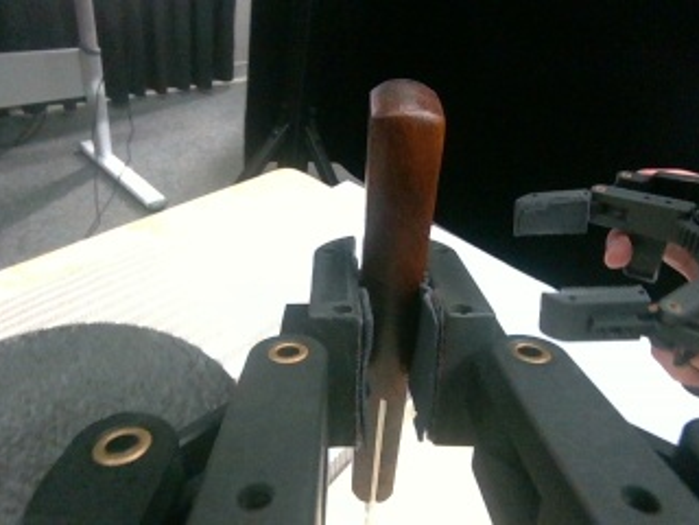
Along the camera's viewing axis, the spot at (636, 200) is 249 millimetres out.
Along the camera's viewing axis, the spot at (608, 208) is 260 millimetres out.
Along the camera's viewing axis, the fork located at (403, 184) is 77 millimetres out.
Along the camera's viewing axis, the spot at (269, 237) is 470 millimetres out.
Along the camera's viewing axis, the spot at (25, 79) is 1366 millimetres out.
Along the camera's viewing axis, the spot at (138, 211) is 1502 millimetres out.
